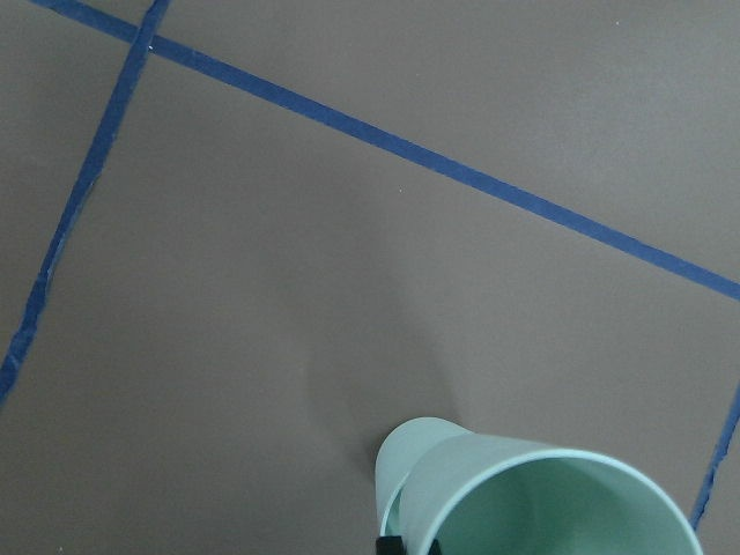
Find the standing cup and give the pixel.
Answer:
[400, 464]

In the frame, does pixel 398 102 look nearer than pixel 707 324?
Yes

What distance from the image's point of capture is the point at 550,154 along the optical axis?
11.99 inches

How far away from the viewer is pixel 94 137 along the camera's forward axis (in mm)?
275

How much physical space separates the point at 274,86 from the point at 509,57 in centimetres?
13.1

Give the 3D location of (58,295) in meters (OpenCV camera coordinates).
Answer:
(-0.159, 0.008, 0.274)

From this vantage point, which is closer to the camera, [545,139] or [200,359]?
[200,359]

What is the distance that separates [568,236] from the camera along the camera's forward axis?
0.307 m

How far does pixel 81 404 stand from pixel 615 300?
0.298 meters

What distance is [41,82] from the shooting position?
271 mm

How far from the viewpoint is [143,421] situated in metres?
0.280

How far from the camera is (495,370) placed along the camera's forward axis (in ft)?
0.995

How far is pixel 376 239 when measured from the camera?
0.293m

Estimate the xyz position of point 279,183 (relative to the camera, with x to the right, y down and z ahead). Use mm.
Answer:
(-48, -52, 287)

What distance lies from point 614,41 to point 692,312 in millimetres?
165

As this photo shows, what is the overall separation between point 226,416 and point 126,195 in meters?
0.126

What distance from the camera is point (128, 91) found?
27.6 centimetres

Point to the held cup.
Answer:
(544, 502)
